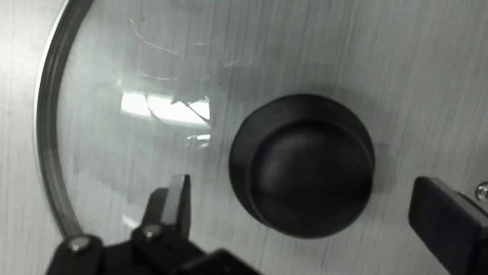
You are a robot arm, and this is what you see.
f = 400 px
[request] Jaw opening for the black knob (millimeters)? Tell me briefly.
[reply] roughly 59 millimetres
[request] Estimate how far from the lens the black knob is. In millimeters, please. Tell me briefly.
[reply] 156 millimetres.
